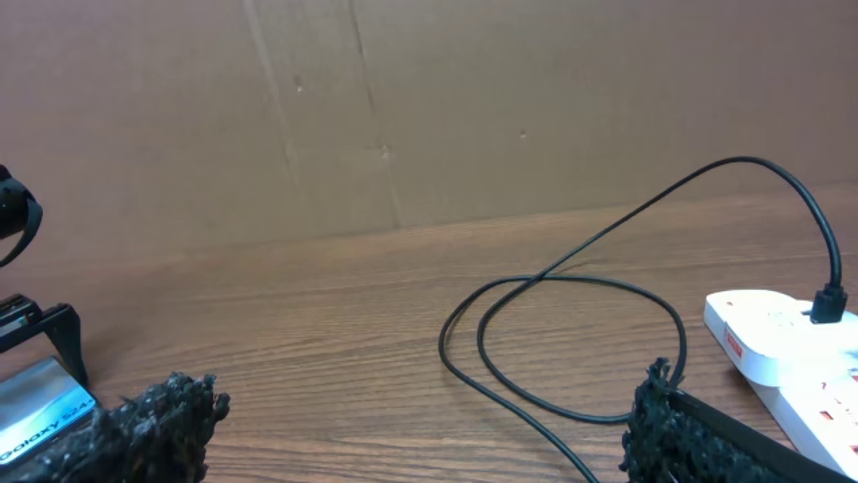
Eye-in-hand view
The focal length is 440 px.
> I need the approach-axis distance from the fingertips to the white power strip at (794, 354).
Looks like 13.1 cm.
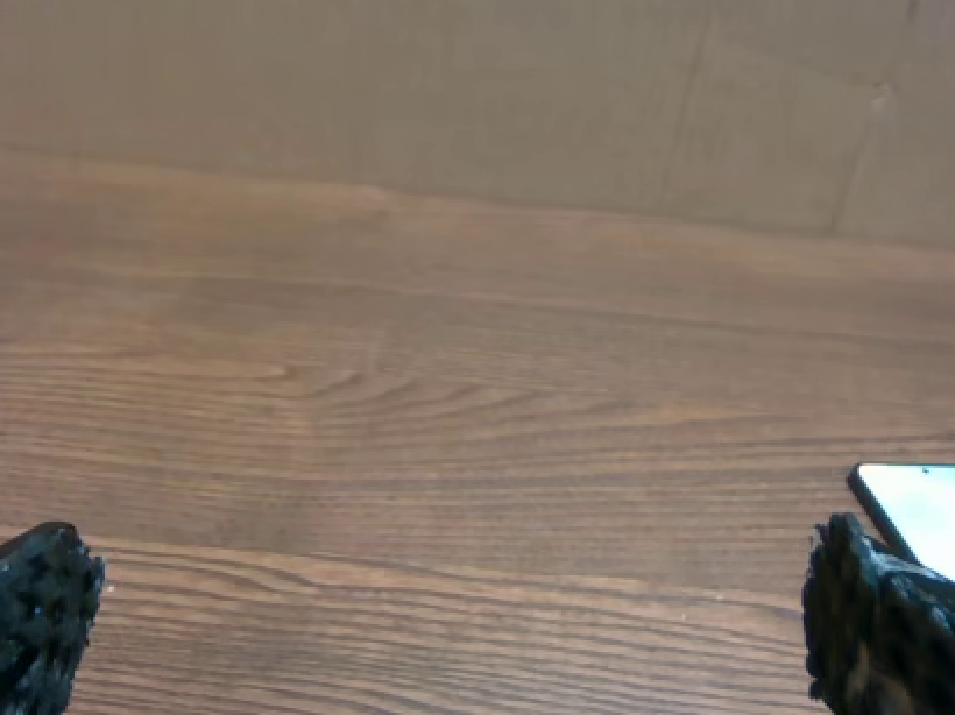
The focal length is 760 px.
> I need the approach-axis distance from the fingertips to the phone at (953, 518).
Looks like 19.2 cm.
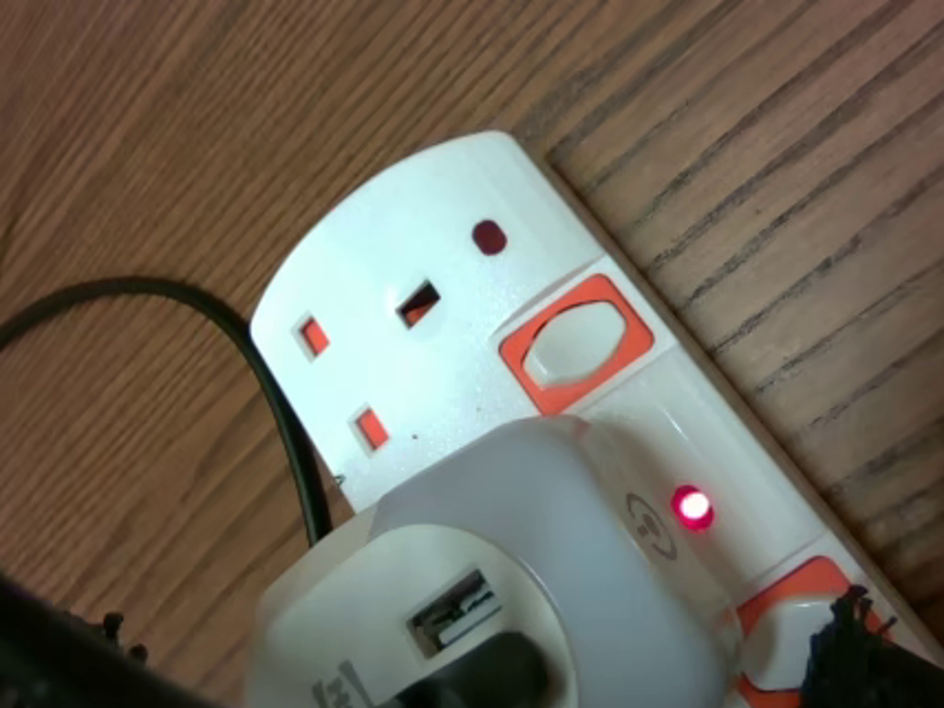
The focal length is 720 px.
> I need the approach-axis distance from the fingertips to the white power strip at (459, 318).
Looks like 4.6 cm.
